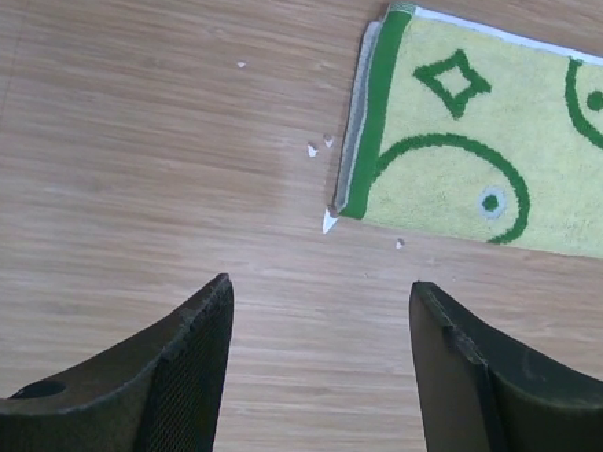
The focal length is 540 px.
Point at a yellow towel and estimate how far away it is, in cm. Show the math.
Location: (488, 135)
Edges: (552, 250), (583, 53)
Size in pixels = sqrt((583 - 552)^2 + (250 - 53)^2) = 199 px
Physical size: about 12.5 cm
Depth = focal length * physical size / size in pixels = 540 * 12.5 / 199 = 33.9 cm
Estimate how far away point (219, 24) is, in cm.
28.1
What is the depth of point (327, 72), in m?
0.299
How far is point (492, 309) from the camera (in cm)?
35.5
